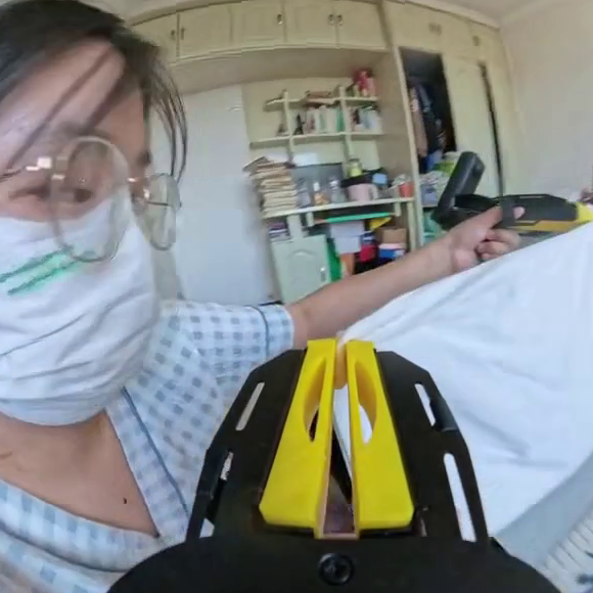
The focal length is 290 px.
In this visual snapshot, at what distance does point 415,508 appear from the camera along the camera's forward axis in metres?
0.049

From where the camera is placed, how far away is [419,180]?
1.984 m

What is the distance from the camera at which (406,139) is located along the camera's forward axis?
1952 millimetres

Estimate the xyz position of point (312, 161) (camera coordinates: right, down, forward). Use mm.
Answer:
(108, -1150, 2351)

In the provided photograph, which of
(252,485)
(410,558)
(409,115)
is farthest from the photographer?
(409,115)

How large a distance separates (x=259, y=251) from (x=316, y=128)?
1133 millimetres

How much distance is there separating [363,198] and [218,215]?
1.197 metres

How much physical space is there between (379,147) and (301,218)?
3.456 feet

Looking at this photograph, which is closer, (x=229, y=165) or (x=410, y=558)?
(x=410, y=558)

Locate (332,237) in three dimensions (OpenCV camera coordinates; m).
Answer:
(0.277, -0.467, 2.266)

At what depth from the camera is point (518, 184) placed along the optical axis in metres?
1.993

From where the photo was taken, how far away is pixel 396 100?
194.7 cm

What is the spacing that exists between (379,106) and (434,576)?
281.4 cm

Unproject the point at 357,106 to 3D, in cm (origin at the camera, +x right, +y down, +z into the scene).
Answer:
(47.0, -168.3, 225.6)

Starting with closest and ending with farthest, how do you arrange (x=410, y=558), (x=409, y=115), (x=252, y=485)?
1. (x=410, y=558)
2. (x=252, y=485)
3. (x=409, y=115)

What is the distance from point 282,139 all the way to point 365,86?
878 mm

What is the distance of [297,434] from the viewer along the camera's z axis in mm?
73

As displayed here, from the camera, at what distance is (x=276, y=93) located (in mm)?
2237

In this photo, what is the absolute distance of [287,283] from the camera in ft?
6.859

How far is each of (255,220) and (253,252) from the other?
270 millimetres

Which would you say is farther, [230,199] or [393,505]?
[230,199]

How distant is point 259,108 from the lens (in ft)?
7.420
